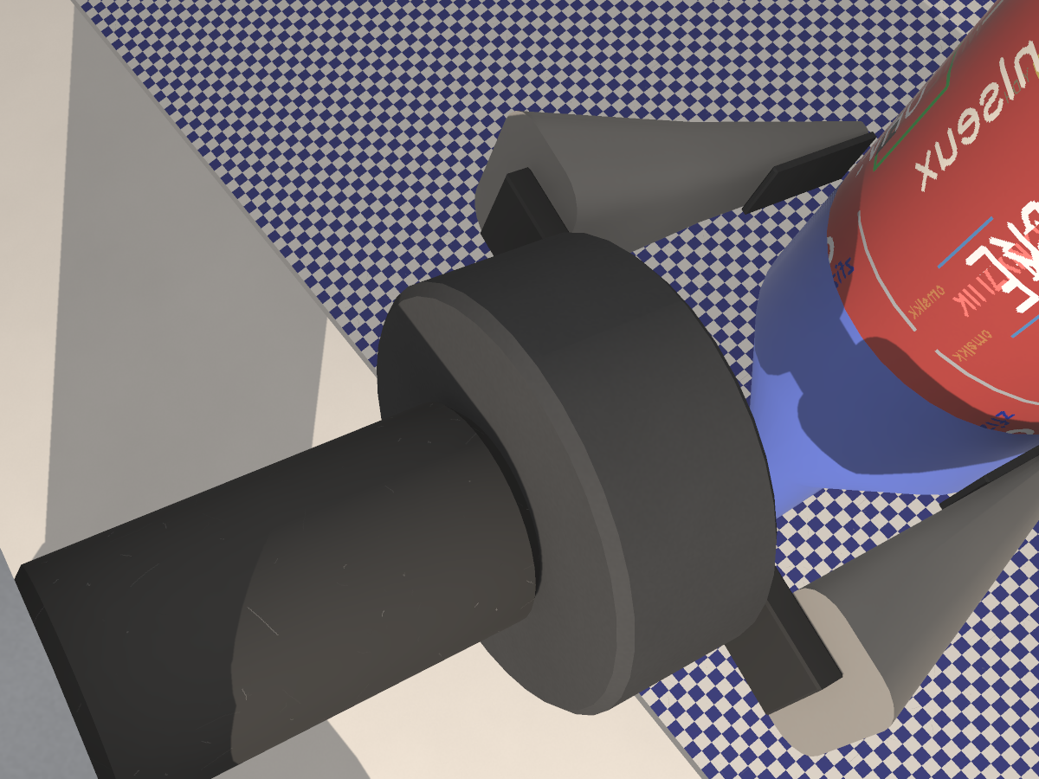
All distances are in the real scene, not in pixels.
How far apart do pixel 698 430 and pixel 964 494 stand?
0.086 meters

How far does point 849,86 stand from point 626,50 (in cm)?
25.9

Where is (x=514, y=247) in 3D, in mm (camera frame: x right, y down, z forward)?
(-1, -29, 250)

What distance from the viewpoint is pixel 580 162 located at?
23.9cm

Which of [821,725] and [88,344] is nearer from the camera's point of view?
[821,725]

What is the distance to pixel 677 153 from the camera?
0.833 ft

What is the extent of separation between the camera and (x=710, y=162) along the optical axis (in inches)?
10.15

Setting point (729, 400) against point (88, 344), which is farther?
point (88, 344)

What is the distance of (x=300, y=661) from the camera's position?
186 mm

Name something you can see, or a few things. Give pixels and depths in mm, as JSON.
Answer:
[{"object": "bottle", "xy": [915, 292], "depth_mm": 246}]

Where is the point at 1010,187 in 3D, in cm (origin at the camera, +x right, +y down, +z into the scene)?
(8.6, -3.5, 21.8)

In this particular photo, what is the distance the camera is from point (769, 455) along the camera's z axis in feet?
1.104

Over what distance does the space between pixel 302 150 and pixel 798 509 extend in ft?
2.311

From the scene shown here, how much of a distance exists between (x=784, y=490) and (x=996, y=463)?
0.261ft

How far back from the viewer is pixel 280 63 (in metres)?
1.506

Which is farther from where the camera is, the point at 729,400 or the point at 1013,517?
the point at 1013,517

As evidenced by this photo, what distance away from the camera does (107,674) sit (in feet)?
0.568

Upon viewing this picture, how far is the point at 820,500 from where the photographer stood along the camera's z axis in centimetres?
125.8
